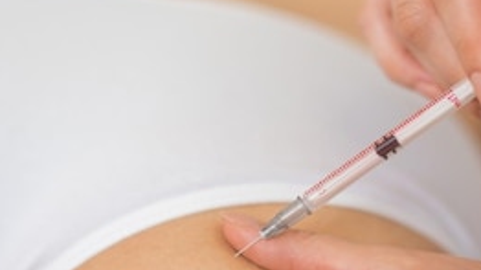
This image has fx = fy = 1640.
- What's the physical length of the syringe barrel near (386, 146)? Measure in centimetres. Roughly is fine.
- 7 centimetres.
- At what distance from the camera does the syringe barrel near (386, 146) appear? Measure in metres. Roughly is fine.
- Estimated at 0.59 metres.
